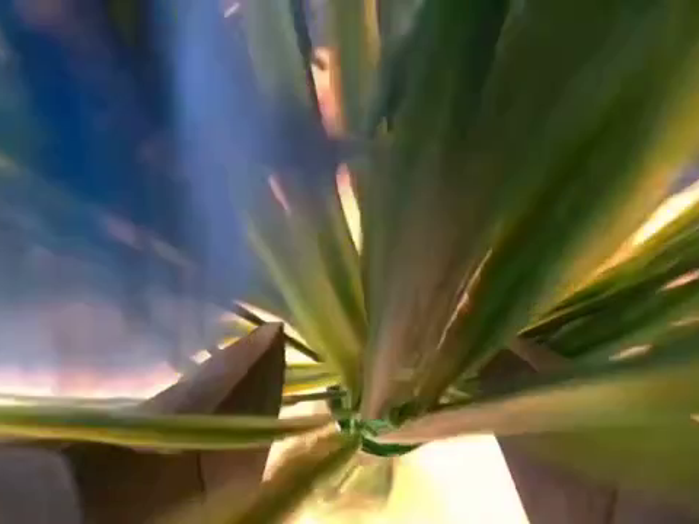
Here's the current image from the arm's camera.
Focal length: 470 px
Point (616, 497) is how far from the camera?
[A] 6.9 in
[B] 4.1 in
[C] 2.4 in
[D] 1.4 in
C
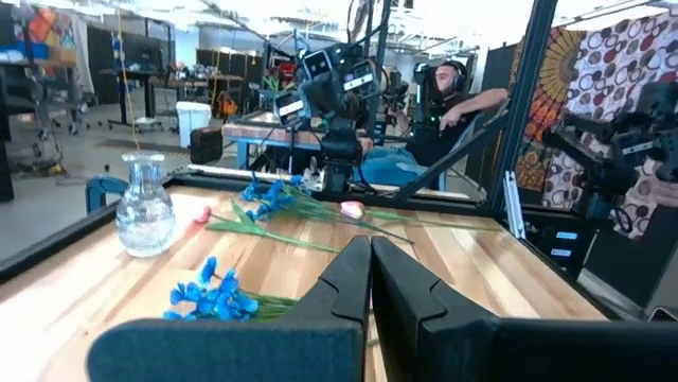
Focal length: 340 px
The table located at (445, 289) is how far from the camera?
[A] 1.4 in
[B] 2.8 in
B
